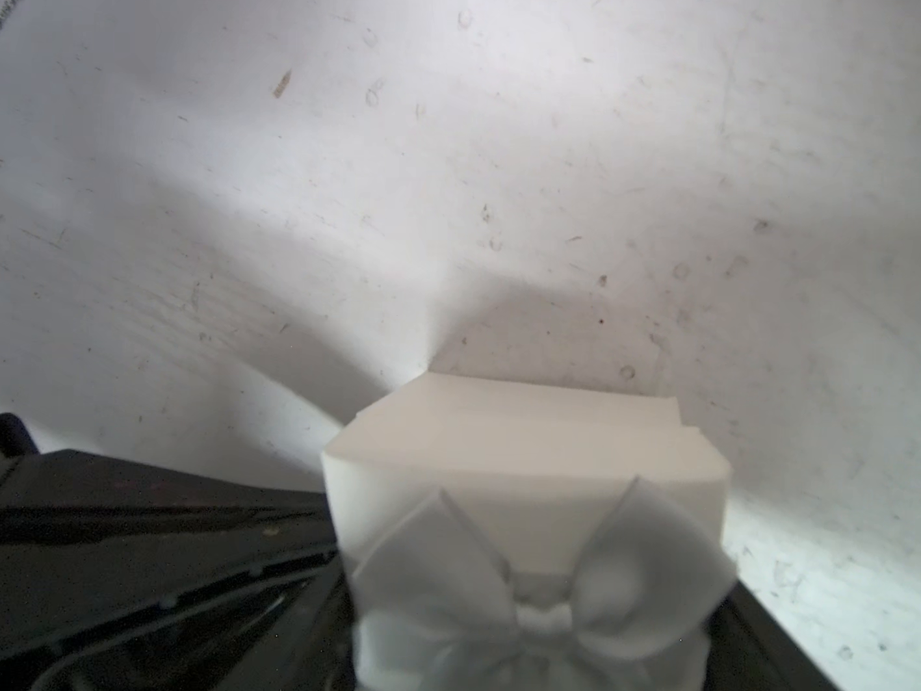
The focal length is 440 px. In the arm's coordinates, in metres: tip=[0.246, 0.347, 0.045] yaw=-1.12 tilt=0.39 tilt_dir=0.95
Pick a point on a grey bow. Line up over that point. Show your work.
Grey bow: at (562, 654)
Where the gripper would land: (529, 562)
Error right in the picture: about 0.009 m
Error up in the picture: about 0.001 m
Picture right, in the arm's axes = (cos(yaw), sin(yaw)) = (cos(-1.12), sin(-1.12)) = (0.436, -0.900)
Picture up, in the arm's axes = (-sin(yaw), cos(yaw)) = (0.900, 0.436)
Move = error right * picture right + error up * picture up = 0.009 * (0.436, -0.900) + 0.001 * (0.900, 0.436) = (0.005, -0.008) m
Goal = tip + move = (0.246, 0.347) + (0.005, -0.008) = (0.251, 0.339) m
Length of the move = sqrt(0.005^2 + (-0.008)^2) = 0.009 m
Lined up before moving (within 0.02 m)? 0.009 < 0.02, so yes
